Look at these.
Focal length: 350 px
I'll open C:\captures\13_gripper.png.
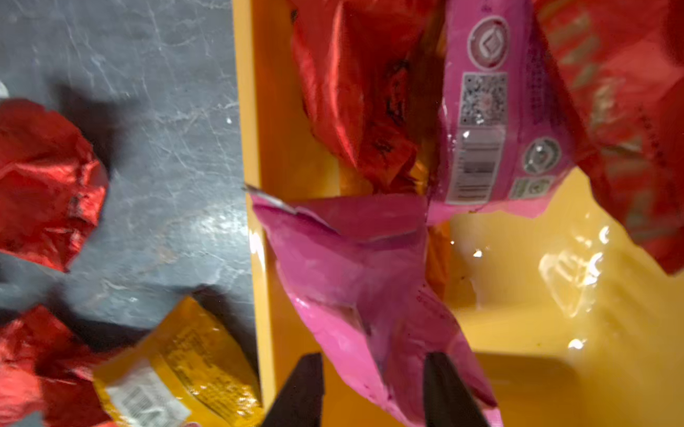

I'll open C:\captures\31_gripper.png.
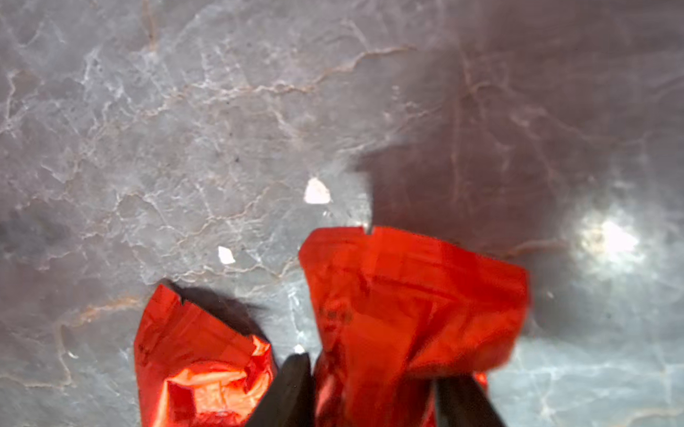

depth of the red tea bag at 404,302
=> 7.6 cm
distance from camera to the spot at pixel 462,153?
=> 8.9 cm
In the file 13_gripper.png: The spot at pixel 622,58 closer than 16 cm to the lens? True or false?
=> true
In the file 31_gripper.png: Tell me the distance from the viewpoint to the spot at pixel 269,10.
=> 9.3 cm
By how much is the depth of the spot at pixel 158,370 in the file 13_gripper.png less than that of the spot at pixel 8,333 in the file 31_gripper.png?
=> 4.4 cm
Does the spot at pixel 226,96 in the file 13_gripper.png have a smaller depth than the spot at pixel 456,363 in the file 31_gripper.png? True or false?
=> false
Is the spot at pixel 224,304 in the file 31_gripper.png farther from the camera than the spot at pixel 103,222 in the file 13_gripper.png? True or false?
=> false
